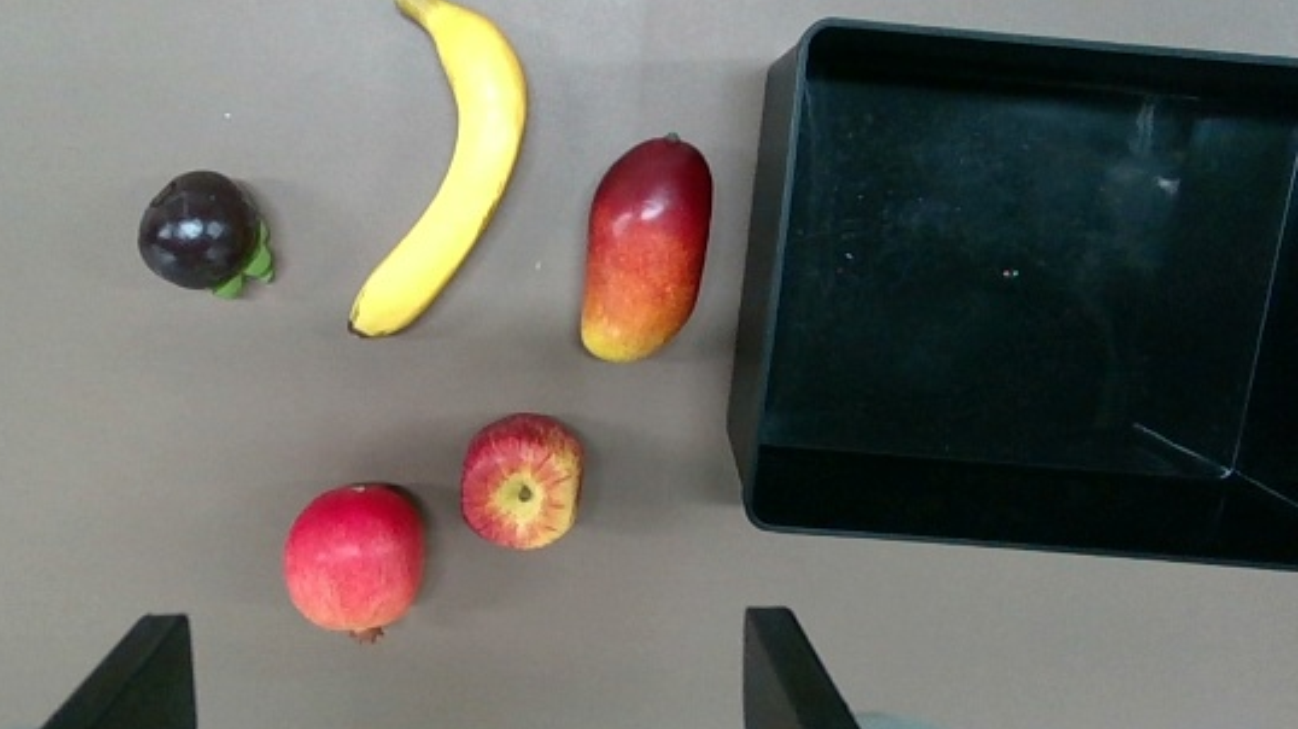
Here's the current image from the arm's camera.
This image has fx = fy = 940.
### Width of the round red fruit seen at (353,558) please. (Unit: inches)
I'd say 2.9in.

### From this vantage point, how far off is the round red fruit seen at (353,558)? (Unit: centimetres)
48.9cm or so.

